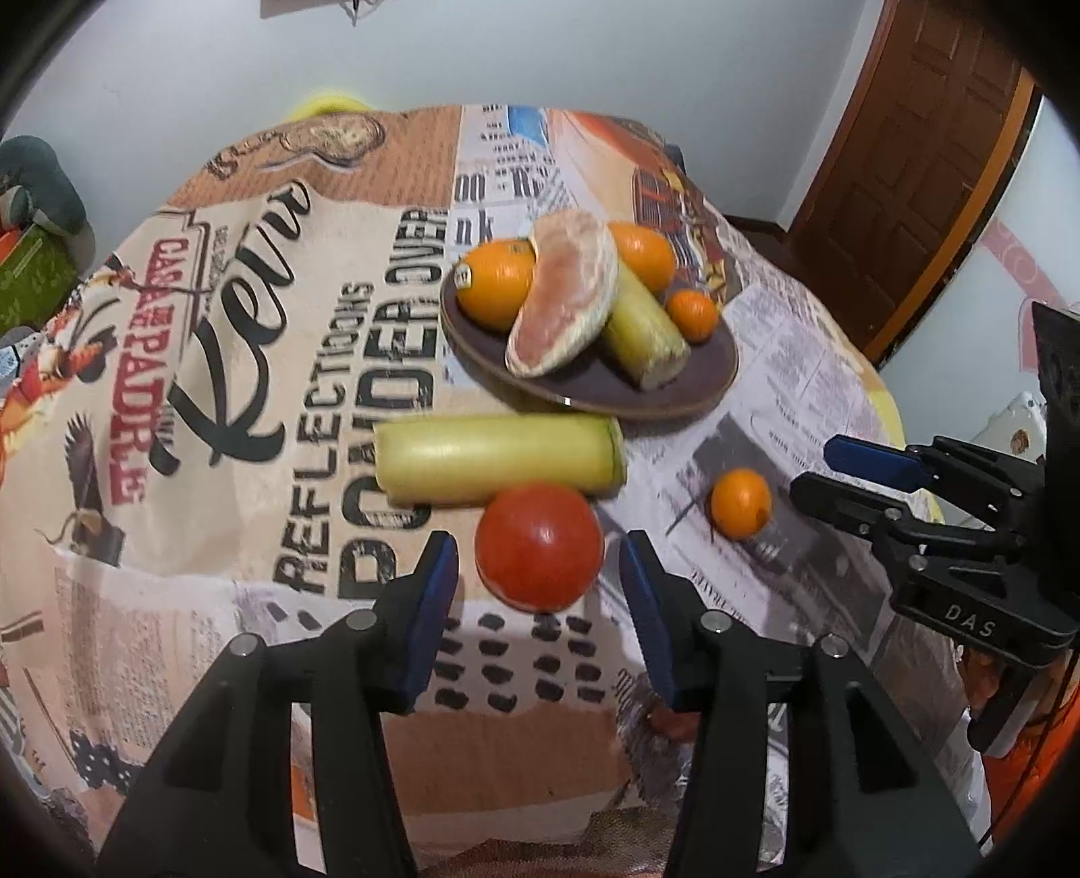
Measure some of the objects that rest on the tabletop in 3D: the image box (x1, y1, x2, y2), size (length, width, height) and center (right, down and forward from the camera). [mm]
- red tomato: [475, 482, 603, 613]; [45, 43, 37]; [-1, 44, 153] mm

